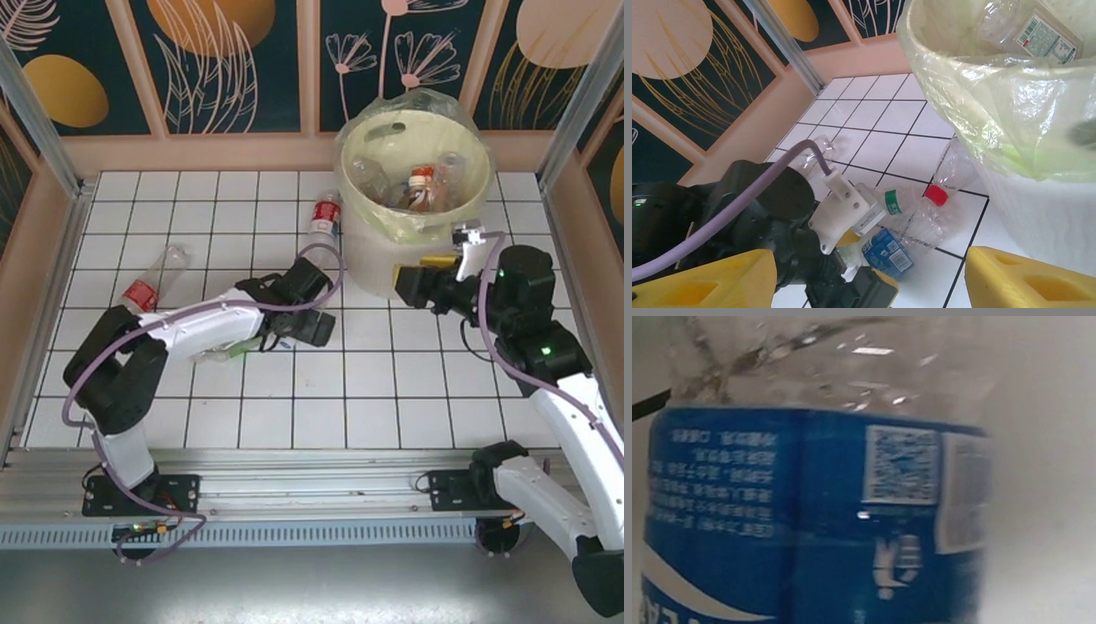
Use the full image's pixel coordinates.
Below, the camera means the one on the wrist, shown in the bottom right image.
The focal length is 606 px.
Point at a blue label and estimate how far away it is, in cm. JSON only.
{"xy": [817, 550], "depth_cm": 8.6}
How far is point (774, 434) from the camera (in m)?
0.09
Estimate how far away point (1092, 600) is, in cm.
14.8
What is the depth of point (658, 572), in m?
0.10
